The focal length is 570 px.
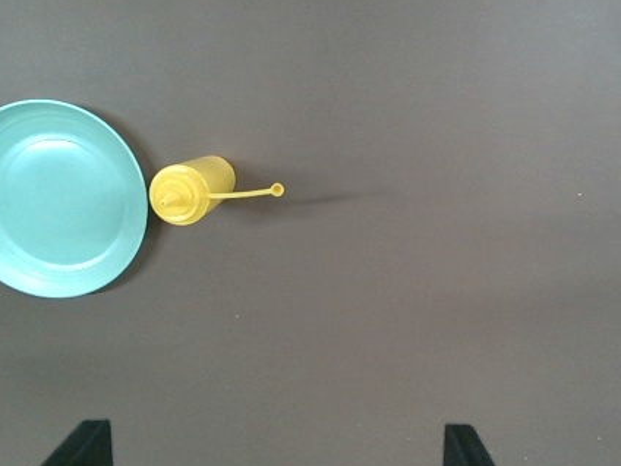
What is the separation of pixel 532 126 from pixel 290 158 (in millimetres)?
246

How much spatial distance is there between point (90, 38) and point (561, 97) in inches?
18.55

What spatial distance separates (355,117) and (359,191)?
0.242 feet

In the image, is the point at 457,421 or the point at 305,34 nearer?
the point at 305,34

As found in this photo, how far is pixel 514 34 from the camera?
1.798 ft

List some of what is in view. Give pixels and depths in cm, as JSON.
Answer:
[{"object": "mint-green plate", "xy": [47, 197], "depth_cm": 58.4}, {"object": "yellow squeeze bottle", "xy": [189, 191], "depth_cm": 43.3}]

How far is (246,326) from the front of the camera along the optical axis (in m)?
0.611

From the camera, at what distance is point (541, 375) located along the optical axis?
2.024 ft

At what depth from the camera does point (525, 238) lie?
0.587 metres

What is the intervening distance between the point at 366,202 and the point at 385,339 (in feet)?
0.493

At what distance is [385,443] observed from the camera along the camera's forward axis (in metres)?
0.635

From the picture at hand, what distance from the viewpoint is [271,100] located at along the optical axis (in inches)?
22.20

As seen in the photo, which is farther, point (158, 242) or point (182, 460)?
point (182, 460)

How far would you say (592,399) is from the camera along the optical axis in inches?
24.46

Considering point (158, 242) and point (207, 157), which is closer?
point (207, 157)

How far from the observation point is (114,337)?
618mm

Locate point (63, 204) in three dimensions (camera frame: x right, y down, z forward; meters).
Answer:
(-0.254, -0.029, 0.585)

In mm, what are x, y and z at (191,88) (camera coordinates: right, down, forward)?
(-118, -143, 564)
